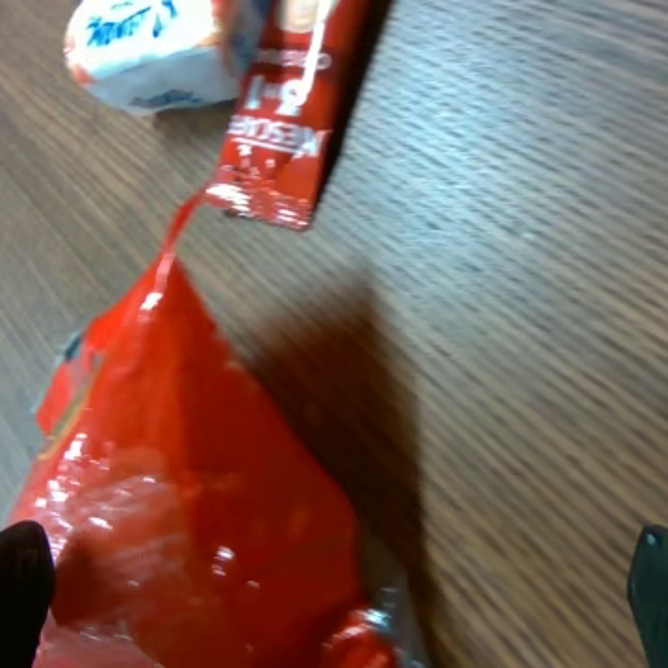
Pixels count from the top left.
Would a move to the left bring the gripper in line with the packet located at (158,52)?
yes
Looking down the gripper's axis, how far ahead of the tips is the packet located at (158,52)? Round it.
9cm along the approach axis.
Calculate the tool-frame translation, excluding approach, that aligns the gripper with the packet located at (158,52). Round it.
Shift 4cm left and 7cm up.
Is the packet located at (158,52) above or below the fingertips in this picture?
The packet located at (158,52) appears above the fingertips in the picture.
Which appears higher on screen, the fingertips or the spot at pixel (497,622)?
In the picture, the fingertips appear higher than the spot at pixel (497,622).
